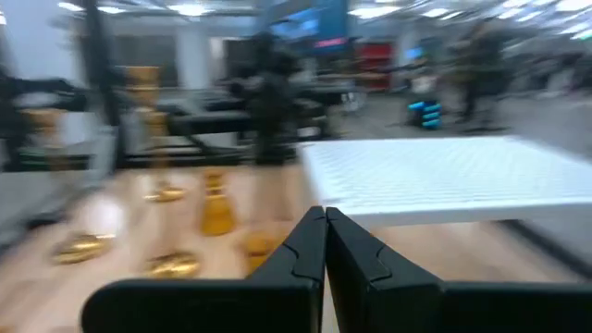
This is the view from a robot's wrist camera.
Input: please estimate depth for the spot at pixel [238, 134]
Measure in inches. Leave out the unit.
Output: 42.9
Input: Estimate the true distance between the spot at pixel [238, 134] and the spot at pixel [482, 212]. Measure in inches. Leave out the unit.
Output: 37.1
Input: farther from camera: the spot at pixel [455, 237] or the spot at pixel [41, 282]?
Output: spot at pixel [455, 237]
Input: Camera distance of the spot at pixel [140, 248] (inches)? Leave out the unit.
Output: 16.5
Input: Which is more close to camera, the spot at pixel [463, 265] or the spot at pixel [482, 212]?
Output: spot at pixel [482, 212]
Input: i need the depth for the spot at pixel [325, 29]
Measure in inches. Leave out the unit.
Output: 40.0
